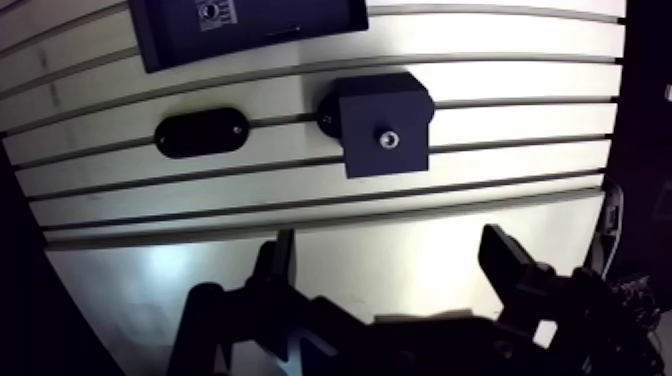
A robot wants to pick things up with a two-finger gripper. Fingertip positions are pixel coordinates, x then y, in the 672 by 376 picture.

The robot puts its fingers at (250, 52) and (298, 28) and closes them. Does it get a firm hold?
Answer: No

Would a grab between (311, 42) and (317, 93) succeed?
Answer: No

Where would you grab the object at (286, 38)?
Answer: [[266, 27], [271, 55]]

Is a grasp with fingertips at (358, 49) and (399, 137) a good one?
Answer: No

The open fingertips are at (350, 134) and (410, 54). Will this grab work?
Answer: No

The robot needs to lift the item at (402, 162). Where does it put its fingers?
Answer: [[330, 108], [428, 82]]

